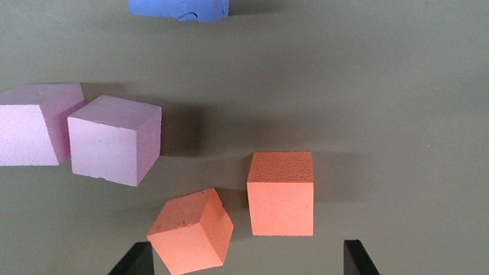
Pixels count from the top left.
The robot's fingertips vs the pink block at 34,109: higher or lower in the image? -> Lower
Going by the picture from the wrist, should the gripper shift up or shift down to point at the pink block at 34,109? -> Up
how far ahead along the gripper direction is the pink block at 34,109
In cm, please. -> 11.7 cm
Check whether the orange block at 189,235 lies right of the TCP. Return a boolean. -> False
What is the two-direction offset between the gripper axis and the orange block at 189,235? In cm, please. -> 6.8 cm left / 6.5 cm down
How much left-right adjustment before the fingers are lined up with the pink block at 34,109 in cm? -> 18.6 cm left
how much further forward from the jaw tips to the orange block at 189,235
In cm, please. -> 15.0 cm
